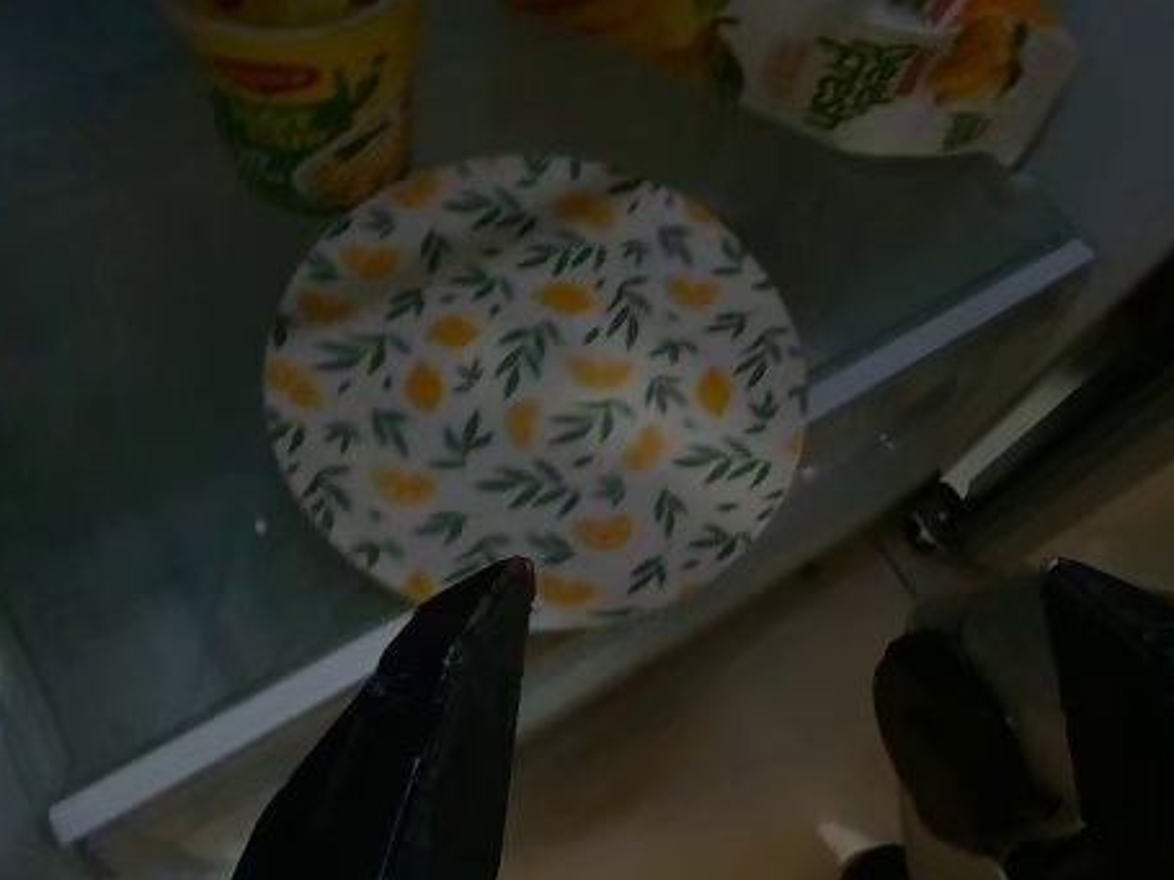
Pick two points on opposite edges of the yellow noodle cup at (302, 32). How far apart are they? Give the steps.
True size ≈ 4.9 cm
Edges: (181, 32), (419, 32)
Size in pixels = 419 - 181 = 238 px
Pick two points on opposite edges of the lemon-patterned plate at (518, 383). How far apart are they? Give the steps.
True size ≈ 14.1 cm
Edges: (276, 326), (798, 449)
Size in pixels = √((798 - 276)² + (449 - 326)²) = 536 px
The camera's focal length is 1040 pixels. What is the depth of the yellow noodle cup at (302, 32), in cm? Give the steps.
Distance from the camera = focal length × true size / size in pixels = 1040 × 4.9 / 238 = 21.4 cm
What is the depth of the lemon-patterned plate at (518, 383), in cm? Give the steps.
Distance from the camera = focal length × true size / size in pixels = 1040 × 14.1 / 536 = 27.4 cm
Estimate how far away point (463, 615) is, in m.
0.090
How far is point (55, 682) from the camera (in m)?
0.234
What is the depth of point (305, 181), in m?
0.261
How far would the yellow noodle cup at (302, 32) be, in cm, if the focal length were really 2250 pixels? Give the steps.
Distance from the camera = focal length × true size / size in pixels = 2250 × 4.9 / 238 = 46.3 cm
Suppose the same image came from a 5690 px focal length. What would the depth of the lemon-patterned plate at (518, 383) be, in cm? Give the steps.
Distance from the camera = focal length × true size / size in pixels = 5690 × 14.1 / 536 = 149.7 cm
